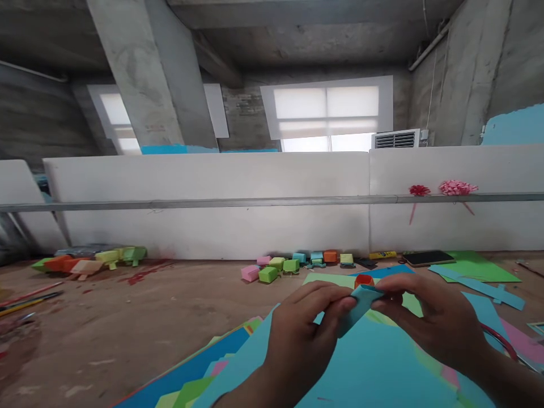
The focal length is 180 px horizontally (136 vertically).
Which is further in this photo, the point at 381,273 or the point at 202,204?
the point at 202,204

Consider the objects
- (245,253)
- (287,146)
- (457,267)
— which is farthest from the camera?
(287,146)

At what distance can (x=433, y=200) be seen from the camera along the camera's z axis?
457 millimetres

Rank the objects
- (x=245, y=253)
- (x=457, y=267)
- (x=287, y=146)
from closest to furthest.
1. (x=457, y=267)
2. (x=245, y=253)
3. (x=287, y=146)

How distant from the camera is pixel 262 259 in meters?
0.65

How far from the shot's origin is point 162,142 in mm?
2360

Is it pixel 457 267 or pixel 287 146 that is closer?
pixel 457 267

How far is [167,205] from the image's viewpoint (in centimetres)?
78.4

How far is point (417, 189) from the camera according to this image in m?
0.48

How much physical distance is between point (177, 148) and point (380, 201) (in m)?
2.21

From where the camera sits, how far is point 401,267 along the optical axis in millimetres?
479

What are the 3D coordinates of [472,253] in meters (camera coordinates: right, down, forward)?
(0.714, 0.244, 0.464)

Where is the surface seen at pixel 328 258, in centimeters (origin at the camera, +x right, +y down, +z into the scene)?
(18.7, 24.4, 57.9)

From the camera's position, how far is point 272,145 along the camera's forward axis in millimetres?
3712

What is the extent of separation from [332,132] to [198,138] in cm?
238.2

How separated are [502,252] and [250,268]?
90.6cm

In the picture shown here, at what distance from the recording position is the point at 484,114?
3.652 feet

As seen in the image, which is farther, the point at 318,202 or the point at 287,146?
the point at 287,146

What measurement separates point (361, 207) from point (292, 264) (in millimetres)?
333

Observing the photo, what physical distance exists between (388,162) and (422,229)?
34.7 cm

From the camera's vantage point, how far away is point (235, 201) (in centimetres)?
70.5

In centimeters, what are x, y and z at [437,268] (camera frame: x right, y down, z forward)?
(50.2, 27.1, 42.9)

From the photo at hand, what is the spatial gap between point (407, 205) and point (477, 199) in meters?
0.22
